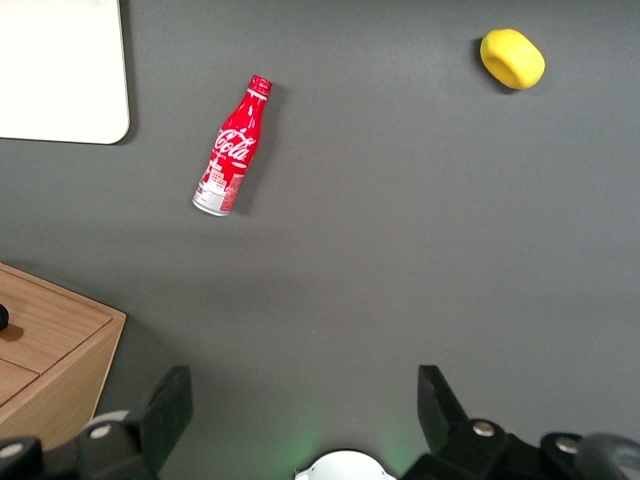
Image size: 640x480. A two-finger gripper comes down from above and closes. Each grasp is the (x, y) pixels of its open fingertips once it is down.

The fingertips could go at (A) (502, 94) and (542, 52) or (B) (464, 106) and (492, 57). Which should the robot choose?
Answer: A

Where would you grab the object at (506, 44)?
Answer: [[493, 86], [534, 40]]

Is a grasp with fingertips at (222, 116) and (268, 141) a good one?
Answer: Yes

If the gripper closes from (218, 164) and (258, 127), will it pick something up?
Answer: No

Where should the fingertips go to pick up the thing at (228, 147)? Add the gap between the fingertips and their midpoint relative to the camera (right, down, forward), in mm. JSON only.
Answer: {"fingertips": [[213, 134], [261, 158]], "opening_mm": 71, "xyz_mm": [-116, -125, 513]}

